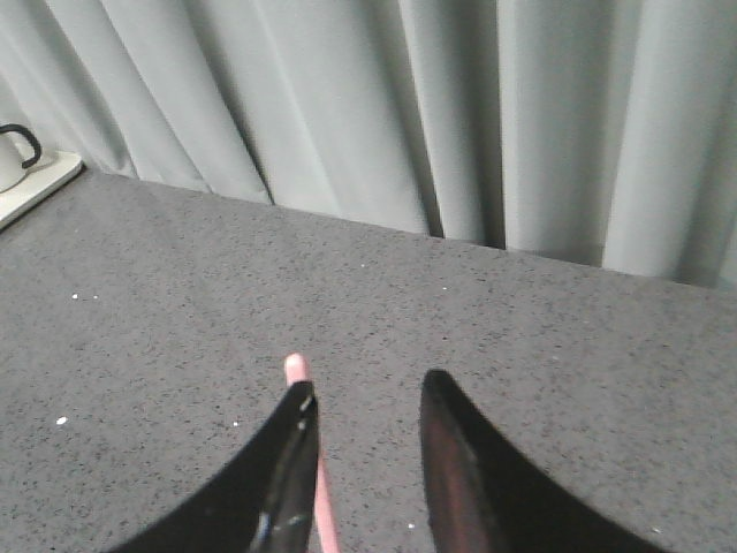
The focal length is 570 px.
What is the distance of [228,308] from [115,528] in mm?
203

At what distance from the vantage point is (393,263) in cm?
53.0

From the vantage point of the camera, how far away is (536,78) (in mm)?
407

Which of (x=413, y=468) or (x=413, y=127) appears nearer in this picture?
(x=413, y=468)

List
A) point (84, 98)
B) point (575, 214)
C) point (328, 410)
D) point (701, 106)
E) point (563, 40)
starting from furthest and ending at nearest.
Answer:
point (84, 98)
point (575, 214)
point (328, 410)
point (563, 40)
point (701, 106)

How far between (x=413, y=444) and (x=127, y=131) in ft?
1.693

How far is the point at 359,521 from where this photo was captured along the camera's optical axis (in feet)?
1.175

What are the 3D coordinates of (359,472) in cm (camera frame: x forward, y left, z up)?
(38.2, 0.4, -14.1)

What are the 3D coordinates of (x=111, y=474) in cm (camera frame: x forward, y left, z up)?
(42.5, 18.9, -15.7)

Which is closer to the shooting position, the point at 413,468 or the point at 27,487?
the point at 413,468

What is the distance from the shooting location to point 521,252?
504 millimetres

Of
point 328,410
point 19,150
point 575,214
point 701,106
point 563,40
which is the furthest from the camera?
point 19,150

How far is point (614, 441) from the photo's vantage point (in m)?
0.361

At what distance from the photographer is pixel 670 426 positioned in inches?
14.18

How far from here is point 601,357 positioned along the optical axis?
408 millimetres

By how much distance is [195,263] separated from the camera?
59.7 centimetres

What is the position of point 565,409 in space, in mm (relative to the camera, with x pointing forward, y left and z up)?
(384, -135, -99)

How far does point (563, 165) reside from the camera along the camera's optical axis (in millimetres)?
458

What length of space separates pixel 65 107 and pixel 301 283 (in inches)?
16.89

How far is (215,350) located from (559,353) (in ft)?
0.931

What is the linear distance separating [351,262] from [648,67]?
294mm

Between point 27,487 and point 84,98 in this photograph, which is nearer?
point 27,487

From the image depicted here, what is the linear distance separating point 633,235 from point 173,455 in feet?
1.268
